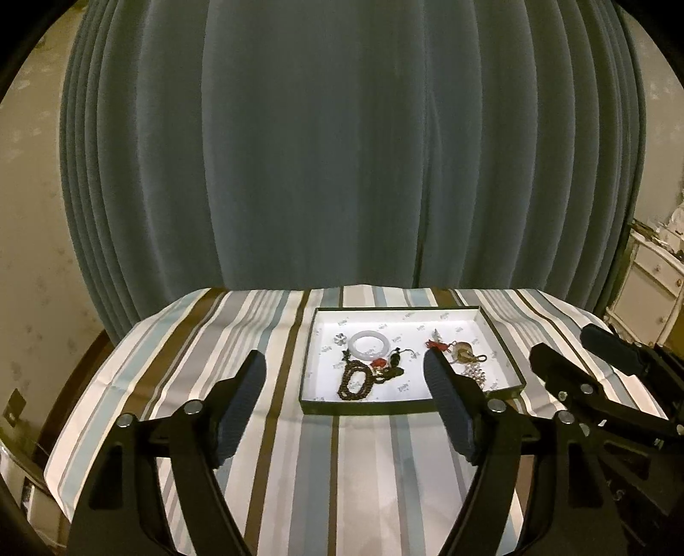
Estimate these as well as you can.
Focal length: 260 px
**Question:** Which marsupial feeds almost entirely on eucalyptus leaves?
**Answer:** The koala feeds almost entirely on eucalyptus leaves.

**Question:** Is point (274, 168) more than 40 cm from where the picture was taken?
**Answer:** Yes

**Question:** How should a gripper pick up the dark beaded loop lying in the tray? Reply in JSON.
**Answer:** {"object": "dark beaded loop", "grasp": "pinch a few beads on one side", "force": "gentle", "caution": "lift slowly so it does not snag on the neighbouring trinkets"}

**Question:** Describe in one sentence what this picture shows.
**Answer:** A shallow tray of jewellery and trinkets sits on a surface covered with striped cloth in front of a closed curtain, with dark gripper parts in the foreground.

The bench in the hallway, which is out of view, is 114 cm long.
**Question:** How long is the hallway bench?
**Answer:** The hallway bench is 114 cm long.

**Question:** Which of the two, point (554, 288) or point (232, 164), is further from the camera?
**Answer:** Point (554, 288)

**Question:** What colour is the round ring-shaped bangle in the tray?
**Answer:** The bangle is white.

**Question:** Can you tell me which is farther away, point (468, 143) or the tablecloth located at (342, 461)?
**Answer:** Point (468, 143)

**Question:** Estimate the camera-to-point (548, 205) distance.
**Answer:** ~75 cm

